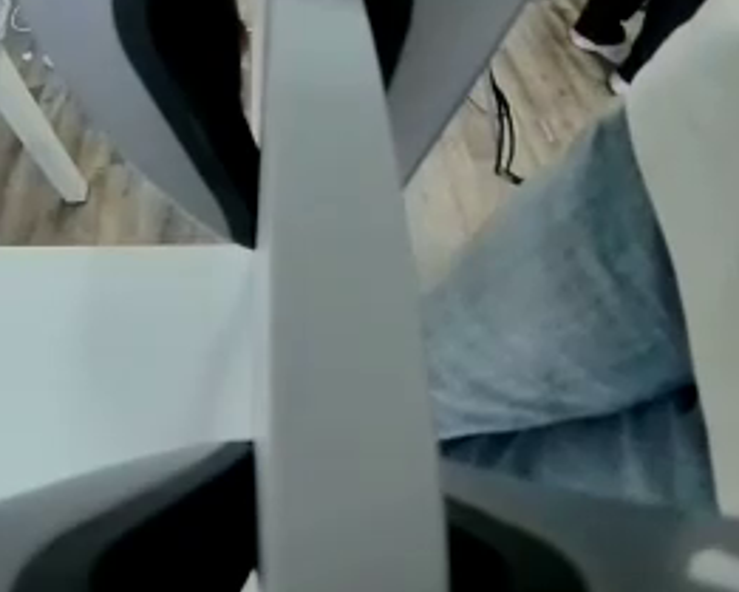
Prompt: Guess how far the spot at pixel (474, 488) is from the lens.
A) 9.4 inches
B) 15.7 inches
C) 5.6 inches
D) 3.4 inches
Response: D) 3.4 inches

Prompt: I want to know how far the spot at pixel (338, 225) is from the camera.
A) 5.8 inches
B) 1.2 inches
C) 2.7 inches
Response: C) 2.7 inches

Prompt: So how far is the spot at pixel (21, 225) from the spot at pixel (15, 188)?
A) 16.5 inches
B) 4.9 inches
C) 30.5 inches
D) 9.0 inches
Response: B) 4.9 inches

Prompt: Give me the range from the camera to the spot at pixel (21, 225).
A) 66.0 inches
B) 32.2 inches
Response: B) 32.2 inches

